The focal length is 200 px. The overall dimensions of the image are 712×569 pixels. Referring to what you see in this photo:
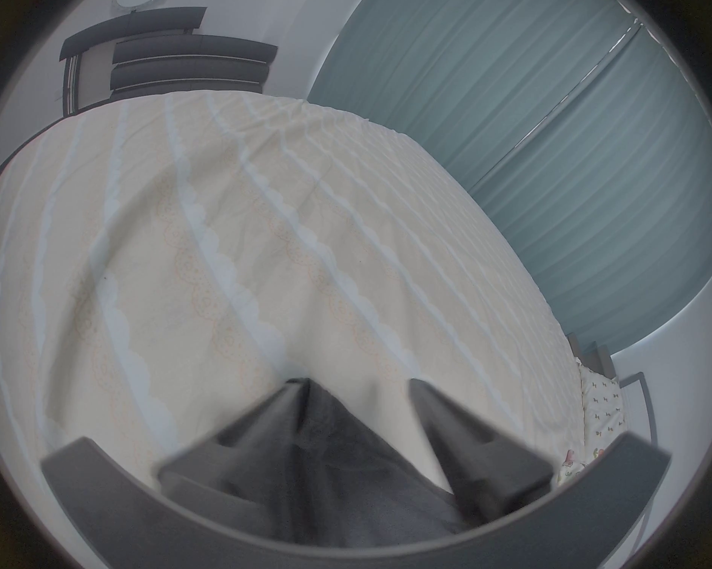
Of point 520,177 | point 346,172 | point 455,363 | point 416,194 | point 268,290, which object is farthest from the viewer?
point 520,177

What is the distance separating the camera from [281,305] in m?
0.127

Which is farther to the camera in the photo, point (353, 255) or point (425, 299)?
point (425, 299)

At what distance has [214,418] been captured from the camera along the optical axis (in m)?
0.076

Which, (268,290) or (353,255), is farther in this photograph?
(353,255)

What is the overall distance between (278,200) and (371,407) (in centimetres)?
19.5

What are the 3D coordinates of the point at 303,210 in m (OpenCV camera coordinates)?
(-0.052, -0.073, 0.184)

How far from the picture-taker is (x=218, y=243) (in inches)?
4.85

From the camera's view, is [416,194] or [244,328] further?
[416,194]

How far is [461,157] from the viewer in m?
1.005

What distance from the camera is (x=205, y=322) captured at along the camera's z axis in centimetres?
9.7

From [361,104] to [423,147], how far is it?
0.650 metres

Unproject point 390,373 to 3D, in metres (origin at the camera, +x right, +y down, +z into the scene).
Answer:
(0.027, 0.069, 0.143)

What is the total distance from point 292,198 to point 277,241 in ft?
0.210

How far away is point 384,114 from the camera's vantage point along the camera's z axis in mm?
1156

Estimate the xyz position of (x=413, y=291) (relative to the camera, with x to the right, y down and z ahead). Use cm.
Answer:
(6.1, 0.7, 20.6)

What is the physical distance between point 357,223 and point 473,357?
210 mm

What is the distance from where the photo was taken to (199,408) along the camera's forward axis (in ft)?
0.243

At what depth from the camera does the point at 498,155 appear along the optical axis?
0.863 m

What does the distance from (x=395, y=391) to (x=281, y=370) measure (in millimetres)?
86

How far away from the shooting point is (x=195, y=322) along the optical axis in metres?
0.093

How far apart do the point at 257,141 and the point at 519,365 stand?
20.88 inches

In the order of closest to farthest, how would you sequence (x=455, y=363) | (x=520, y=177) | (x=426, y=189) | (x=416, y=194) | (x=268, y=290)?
(x=268, y=290) → (x=455, y=363) → (x=416, y=194) → (x=426, y=189) → (x=520, y=177)
